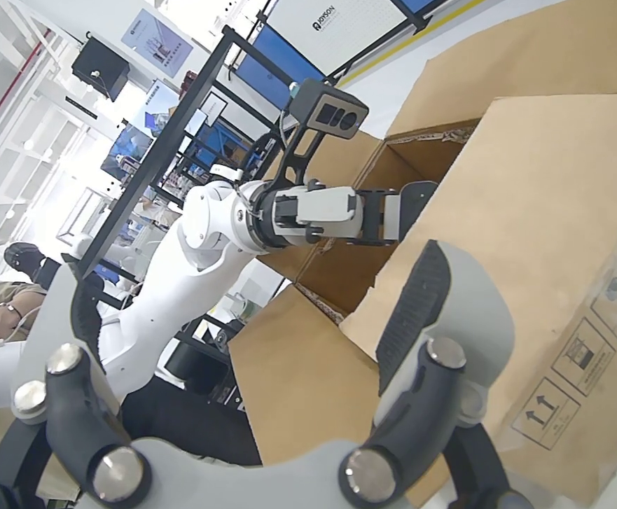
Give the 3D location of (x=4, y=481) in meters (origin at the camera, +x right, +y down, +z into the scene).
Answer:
(-0.061, 0.047, 0.062)

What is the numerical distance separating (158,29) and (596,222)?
4.61 metres

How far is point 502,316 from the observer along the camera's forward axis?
0.08 meters

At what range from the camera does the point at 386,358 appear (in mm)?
98

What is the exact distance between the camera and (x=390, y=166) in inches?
18.82

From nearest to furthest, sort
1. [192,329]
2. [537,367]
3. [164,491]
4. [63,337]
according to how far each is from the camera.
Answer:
[164,491] < [63,337] < [537,367] < [192,329]

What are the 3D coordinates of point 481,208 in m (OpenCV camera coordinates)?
(0.126, -0.032, 0.260)

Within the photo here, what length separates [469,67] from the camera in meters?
0.36

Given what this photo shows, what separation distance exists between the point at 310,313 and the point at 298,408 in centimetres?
10.7

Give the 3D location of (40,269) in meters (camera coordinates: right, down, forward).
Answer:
(-1.178, 0.081, 1.363)

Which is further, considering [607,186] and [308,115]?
[308,115]

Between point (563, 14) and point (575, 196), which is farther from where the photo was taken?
point (563, 14)

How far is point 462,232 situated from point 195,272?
292 millimetres

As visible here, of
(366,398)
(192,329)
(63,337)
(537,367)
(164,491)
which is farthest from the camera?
(192,329)

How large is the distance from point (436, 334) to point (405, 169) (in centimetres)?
43.6

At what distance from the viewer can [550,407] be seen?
0.21 metres

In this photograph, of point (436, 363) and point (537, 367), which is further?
point (537, 367)

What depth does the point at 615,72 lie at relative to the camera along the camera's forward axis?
23.0 centimetres

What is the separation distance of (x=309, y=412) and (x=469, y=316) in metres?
0.23

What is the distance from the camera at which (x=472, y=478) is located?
79 mm

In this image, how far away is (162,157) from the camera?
2.820 feet

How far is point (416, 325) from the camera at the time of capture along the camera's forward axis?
0.09m

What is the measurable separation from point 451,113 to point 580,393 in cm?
26.9
